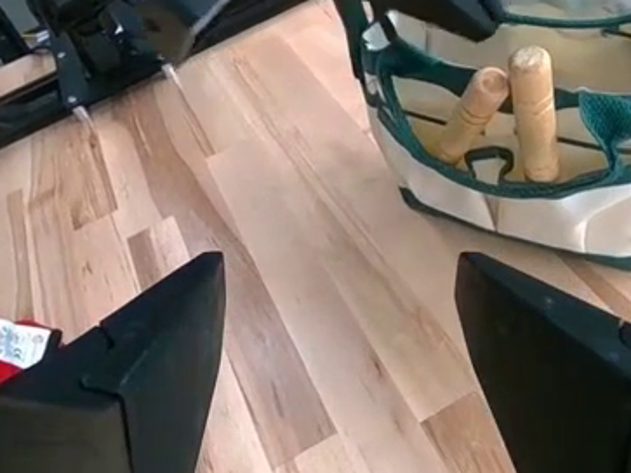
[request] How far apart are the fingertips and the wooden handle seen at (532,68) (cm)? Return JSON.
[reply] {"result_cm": 17.0}
